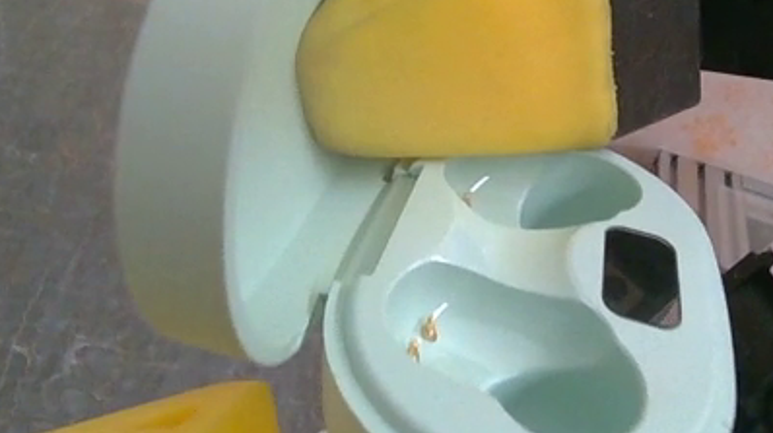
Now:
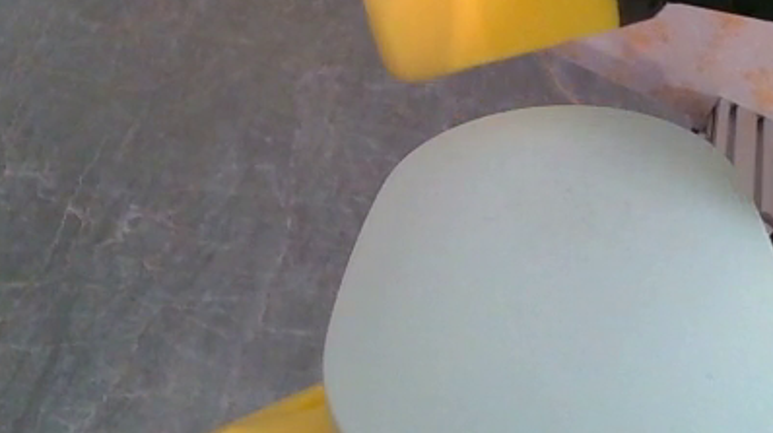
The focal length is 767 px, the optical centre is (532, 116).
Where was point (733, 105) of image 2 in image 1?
[673, 156]
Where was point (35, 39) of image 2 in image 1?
out of view
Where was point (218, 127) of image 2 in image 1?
hidden
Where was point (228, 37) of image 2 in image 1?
hidden
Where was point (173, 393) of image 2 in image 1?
out of view
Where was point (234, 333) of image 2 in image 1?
out of view
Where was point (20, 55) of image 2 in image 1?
out of view
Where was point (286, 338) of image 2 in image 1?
out of view
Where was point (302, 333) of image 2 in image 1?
out of view
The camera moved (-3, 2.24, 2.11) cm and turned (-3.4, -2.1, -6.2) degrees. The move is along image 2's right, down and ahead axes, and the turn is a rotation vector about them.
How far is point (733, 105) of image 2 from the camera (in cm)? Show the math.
In image 1: (673, 156)
Lens distortion: small
With the camera's turn undone = (673, 156) rotated by (3.4, 2.1, 6.2) degrees = (699, 127)
Parallax in x = 699 - 733 = -34 px
Pixels from centre = 699 - 532 = 167 px
Depth = (focal length * move right - pixels from centre * move ahead) / parallax = (767 * (-3) - 167 * 2.11) / (-34) = (-2301 - 352.37) / (-34) = -2653.37 / (-34) = 78.0 cm
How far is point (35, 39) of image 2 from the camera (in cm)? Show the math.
In image 1: out of view, so can't triangulate
Depth ~ 52.1 cm
